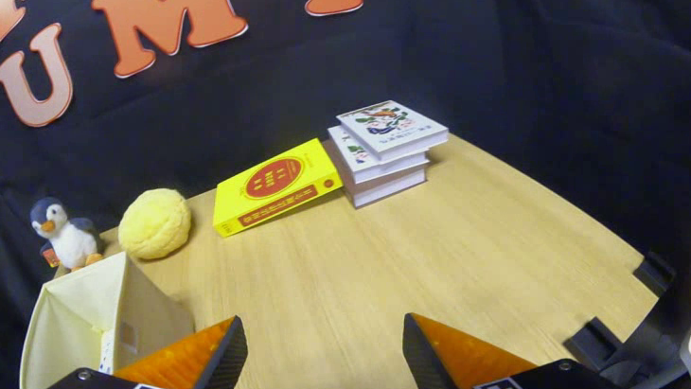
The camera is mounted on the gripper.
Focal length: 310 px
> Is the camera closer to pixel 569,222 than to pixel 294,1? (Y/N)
Y.
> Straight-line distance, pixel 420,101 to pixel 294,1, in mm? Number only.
480
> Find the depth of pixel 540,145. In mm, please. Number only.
905
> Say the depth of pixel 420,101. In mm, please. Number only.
863
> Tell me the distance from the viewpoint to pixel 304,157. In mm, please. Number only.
629
